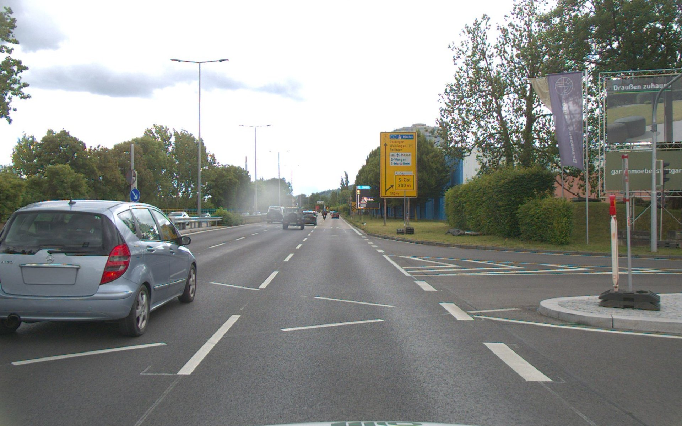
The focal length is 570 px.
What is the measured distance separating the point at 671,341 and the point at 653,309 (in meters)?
1.17

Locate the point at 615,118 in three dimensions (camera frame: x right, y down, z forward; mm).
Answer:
(11016, -3560, 23541)

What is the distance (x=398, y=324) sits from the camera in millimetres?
8060

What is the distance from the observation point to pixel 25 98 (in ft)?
145

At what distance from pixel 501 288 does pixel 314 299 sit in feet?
13.5

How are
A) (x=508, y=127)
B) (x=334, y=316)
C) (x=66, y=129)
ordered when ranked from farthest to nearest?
1. (x=66, y=129)
2. (x=508, y=127)
3. (x=334, y=316)

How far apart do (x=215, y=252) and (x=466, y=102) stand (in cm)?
2729

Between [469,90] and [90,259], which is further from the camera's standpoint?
[469,90]

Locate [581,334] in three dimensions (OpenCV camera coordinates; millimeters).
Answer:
(3148, 1593, 7683)

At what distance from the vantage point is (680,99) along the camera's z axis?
75.1 ft

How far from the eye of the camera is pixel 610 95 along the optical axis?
23592mm

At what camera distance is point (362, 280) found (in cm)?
1283

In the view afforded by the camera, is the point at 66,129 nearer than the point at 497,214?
No

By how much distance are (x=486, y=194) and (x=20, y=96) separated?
35.9 meters

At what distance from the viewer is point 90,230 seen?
19.4 feet

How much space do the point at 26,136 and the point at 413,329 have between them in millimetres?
77867

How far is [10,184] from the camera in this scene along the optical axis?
1804 inches

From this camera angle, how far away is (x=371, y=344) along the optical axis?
6.91m

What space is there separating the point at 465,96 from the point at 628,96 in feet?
60.4

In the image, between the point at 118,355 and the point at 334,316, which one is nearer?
the point at 118,355

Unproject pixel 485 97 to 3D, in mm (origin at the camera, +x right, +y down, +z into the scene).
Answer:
(9368, -7236, 38693)

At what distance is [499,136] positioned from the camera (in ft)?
133

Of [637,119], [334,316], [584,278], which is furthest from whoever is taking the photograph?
[637,119]
